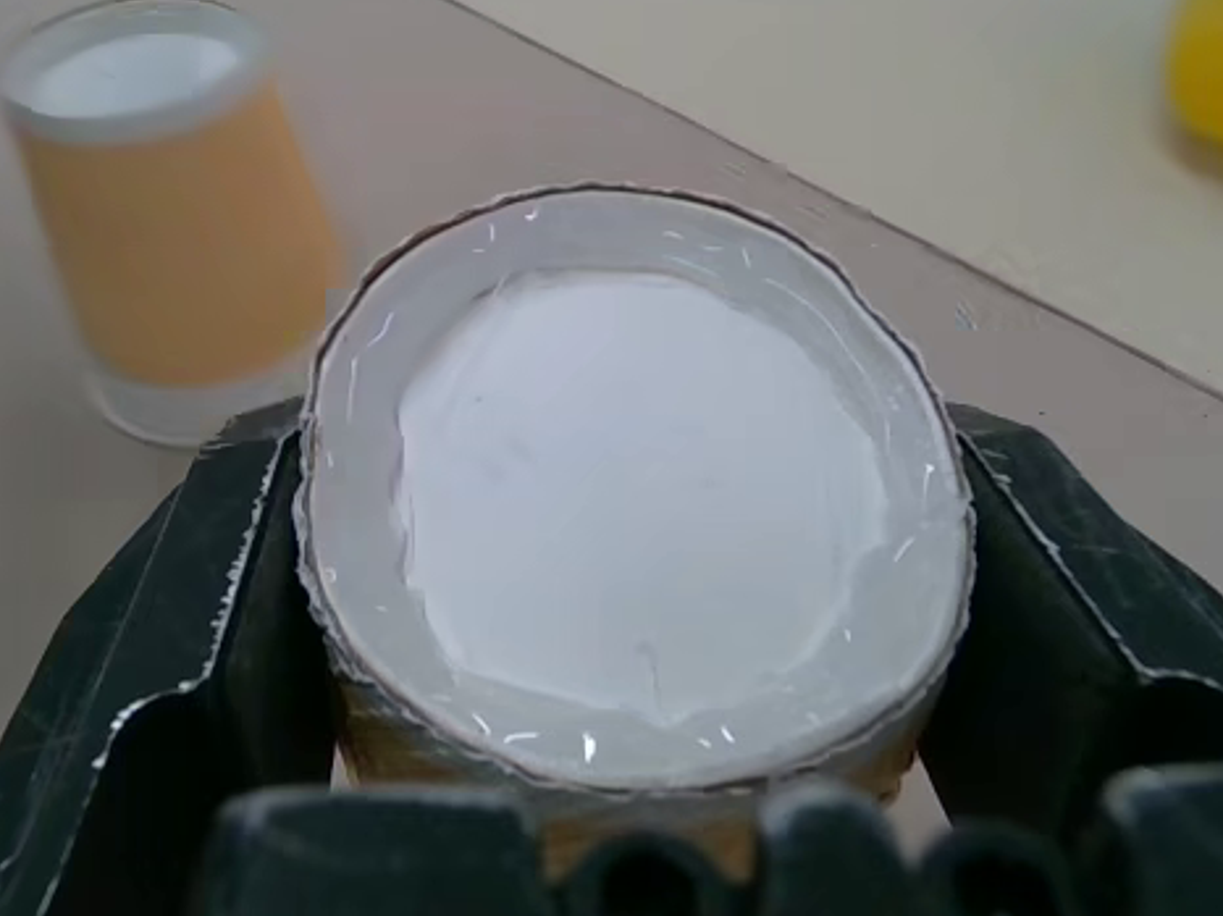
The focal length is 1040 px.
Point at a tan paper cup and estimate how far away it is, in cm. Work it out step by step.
Pixel: (636, 518)
Edge pixels: (302, 556), (961, 478)
Size in the image = √((961 - 302)² + (556 - 478)²) = 664 px
Physical size ≈ 4.6 cm
Depth = focal length · physical size / size in the image = 1040 · 4.6 / 664 = 7.2 cm
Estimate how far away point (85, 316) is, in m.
0.237
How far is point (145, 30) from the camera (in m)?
0.229
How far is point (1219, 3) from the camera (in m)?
0.308
